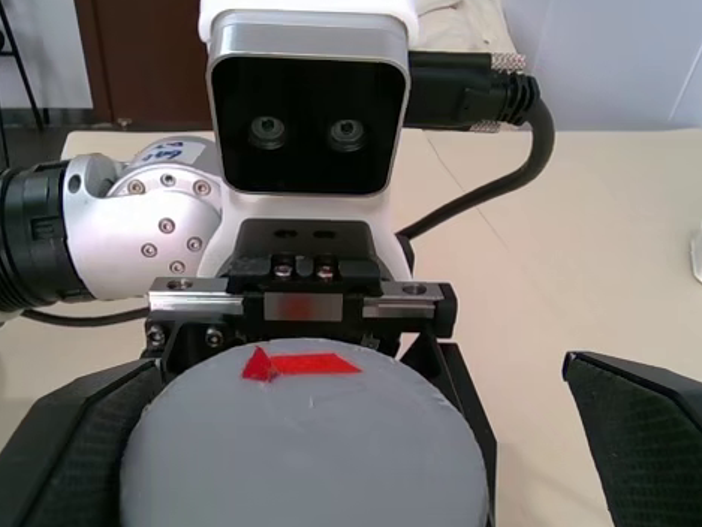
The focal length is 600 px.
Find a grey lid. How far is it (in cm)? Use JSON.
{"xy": [306, 511], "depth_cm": 7.1}
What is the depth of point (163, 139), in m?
0.234
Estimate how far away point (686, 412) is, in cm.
7.1
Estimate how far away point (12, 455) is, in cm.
6.4
